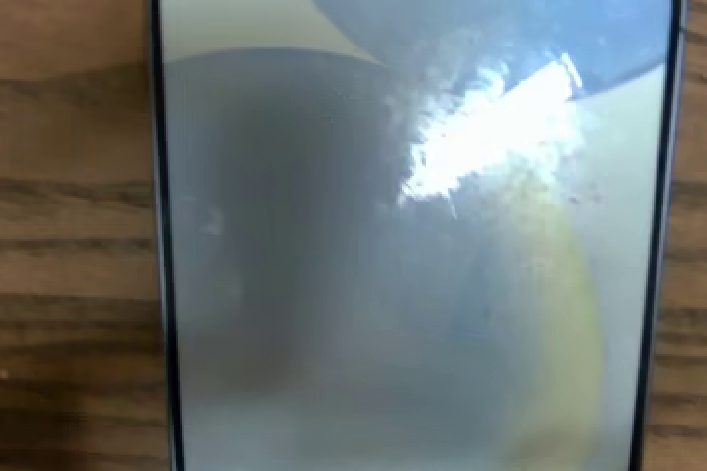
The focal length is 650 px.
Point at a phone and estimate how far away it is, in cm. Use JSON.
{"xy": [414, 99], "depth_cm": 9.2}
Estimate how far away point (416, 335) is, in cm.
10.1
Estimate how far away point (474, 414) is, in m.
0.105
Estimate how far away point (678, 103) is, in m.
0.101
